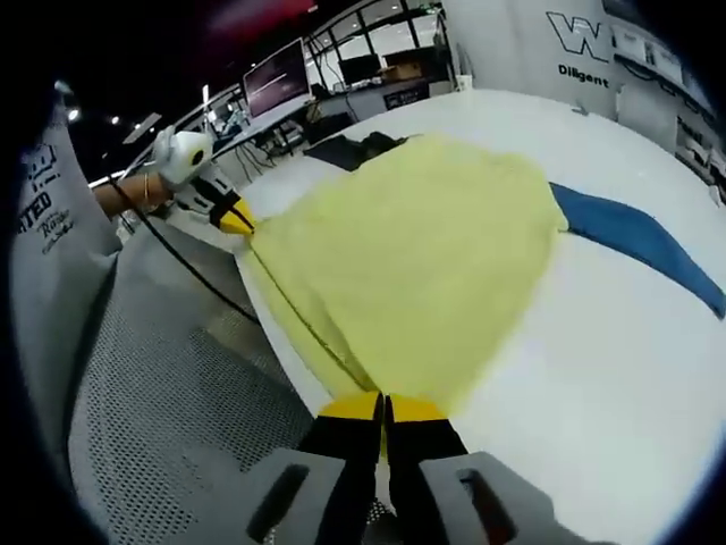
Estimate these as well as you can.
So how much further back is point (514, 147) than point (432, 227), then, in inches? 3.3 inches
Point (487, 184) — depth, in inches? 9.6 inches
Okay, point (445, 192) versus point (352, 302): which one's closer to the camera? Point (352, 302)
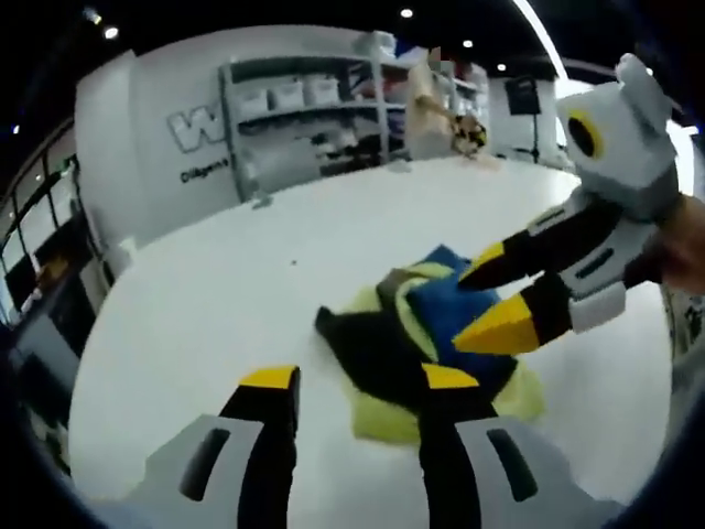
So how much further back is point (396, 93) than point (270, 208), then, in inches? 72.5 inches
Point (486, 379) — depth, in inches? 5.5 inches
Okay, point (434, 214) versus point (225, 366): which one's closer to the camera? Point (225, 366)
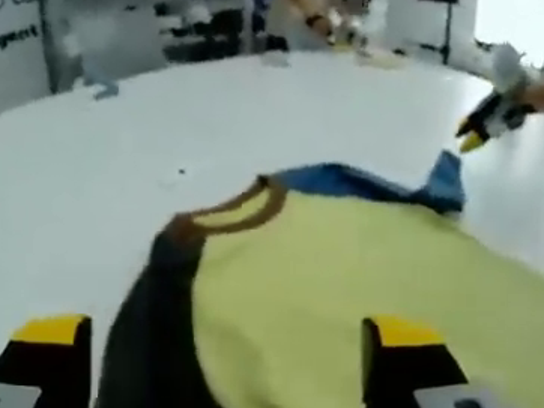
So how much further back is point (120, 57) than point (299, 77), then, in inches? 20.7 inches
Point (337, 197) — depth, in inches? 15.3 inches
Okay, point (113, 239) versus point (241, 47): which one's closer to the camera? Point (113, 239)
